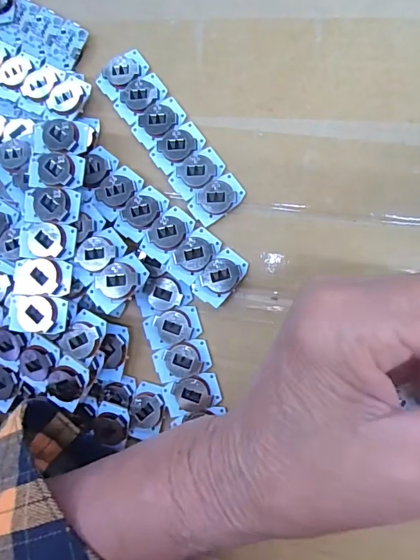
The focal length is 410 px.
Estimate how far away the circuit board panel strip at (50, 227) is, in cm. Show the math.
Edges: (64, 119), (34, 334)
True size ≈ 10.9 cm
Apparent size = √((64 - 34)² + (334 - 119)²) = 217 px
Depth = focal length · true size / apparent size = 410 · 10.9 / 217 = 20.6 cm
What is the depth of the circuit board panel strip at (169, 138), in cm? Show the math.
Edges: (109, 60), (227, 213)
True size ≈ 10.6 cm
Apparent size = √((227 - 109)² + (213 - 60)²) = 193 px
Depth = focal length · true size / apparent size = 410 · 10.6 / 193 = 22.5 cm
